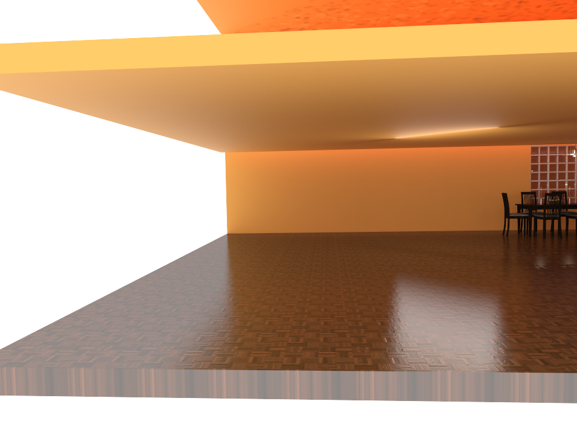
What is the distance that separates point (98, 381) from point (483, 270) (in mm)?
4641

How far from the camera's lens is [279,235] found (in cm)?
1083

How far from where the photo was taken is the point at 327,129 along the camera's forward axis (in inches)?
262

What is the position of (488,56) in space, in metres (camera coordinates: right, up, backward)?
(1.07, 0.86, -2.88)

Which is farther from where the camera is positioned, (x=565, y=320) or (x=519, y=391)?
(x=565, y=320)

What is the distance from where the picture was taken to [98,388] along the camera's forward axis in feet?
10.2

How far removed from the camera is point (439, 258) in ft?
24.0

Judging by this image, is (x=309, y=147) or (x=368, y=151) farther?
(x=368, y=151)

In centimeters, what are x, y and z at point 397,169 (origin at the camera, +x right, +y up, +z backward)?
(227, 98, -1119)

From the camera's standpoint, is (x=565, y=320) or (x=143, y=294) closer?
(x=565, y=320)

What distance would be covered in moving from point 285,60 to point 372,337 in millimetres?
1915

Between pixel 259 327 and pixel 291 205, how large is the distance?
7.53 metres

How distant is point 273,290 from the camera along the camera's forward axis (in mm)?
5319

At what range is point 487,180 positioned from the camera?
1107cm

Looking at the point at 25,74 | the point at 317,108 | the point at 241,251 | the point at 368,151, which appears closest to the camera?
the point at 25,74

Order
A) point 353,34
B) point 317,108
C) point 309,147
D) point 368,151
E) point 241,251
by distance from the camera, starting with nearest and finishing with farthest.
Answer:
point 353,34
point 317,108
point 241,251
point 309,147
point 368,151

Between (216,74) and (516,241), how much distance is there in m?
7.35

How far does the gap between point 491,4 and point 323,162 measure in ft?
14.0

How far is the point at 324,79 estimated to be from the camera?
11.2 feet

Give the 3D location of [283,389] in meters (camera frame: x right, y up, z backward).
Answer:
(-0.03, -0.98, -3.04)

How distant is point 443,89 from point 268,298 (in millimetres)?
2385

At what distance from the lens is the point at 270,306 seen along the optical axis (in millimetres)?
4617

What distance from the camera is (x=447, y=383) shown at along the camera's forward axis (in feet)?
9.74
